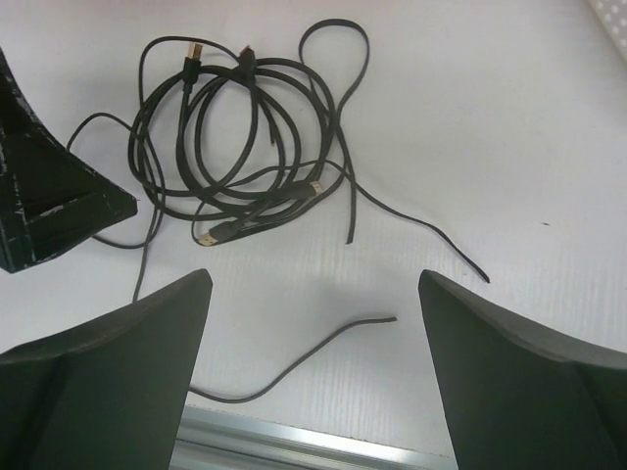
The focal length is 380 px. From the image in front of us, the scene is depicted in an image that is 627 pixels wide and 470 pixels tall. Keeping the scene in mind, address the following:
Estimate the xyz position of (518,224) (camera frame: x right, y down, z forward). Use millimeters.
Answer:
(157, -6, 300)

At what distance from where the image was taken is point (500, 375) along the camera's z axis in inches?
3.37

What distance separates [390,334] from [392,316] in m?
0.01

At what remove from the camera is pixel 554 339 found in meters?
0.08

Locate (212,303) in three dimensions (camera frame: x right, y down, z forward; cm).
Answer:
(-9.1, 6.1, 32.8)

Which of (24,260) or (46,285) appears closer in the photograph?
(24,260)

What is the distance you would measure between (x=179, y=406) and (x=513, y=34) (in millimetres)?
367

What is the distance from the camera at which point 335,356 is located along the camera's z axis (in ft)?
1.01

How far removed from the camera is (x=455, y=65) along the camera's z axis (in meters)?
0.33

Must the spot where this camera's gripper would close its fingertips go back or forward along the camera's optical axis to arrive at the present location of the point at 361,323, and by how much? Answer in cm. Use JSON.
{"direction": "forward", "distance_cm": 15.6}

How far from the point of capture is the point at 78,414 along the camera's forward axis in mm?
70

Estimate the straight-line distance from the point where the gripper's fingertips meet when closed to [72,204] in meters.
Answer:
0.15

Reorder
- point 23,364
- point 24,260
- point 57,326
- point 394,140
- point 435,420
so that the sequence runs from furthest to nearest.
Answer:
point 57,326
point 394,140
point 435,420
point 24,260
point 23,364

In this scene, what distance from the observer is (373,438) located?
29.6 cm

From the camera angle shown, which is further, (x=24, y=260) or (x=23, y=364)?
(x=24, y=260)

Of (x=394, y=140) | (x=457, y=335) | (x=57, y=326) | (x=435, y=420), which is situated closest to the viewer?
(x=457, y=335)

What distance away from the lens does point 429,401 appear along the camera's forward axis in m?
0.29

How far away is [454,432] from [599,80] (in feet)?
1.07

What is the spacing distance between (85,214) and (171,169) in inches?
5.46

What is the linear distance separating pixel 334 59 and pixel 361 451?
1.085 feet

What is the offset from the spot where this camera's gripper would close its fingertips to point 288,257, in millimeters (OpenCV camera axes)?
(-23, 3, 174)

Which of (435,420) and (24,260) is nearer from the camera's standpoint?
(24,260)

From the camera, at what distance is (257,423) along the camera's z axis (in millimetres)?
311

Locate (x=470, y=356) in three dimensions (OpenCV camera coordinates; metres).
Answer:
(0.041, 0.033, 0.102)

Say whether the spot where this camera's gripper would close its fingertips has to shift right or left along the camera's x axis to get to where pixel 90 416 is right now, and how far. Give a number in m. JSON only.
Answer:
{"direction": "left", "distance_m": 0.043}

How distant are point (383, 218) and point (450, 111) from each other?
0.11 m

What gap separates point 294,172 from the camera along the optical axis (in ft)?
1.07
